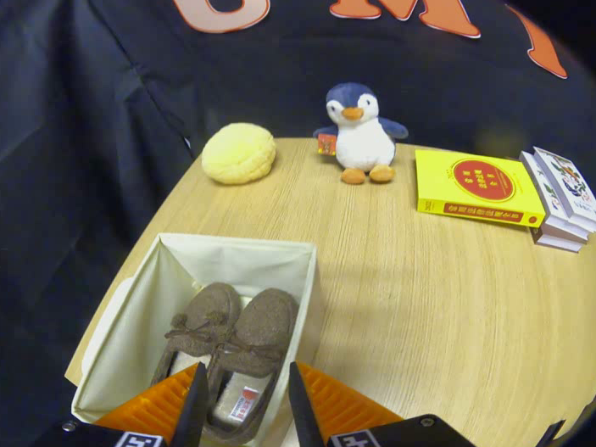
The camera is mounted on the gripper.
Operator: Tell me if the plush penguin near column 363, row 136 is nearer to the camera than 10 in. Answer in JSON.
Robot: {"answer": false}
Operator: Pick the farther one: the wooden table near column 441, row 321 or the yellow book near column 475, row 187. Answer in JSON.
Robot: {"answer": "yellow book"}
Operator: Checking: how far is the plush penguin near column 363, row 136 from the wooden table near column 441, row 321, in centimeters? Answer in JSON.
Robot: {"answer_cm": 39.4}
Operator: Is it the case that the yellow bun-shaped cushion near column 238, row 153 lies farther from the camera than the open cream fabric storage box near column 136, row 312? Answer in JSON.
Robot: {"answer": true}
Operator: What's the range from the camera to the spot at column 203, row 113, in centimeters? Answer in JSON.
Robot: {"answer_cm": 87.6}
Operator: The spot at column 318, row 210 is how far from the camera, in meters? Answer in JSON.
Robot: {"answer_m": 0.532}
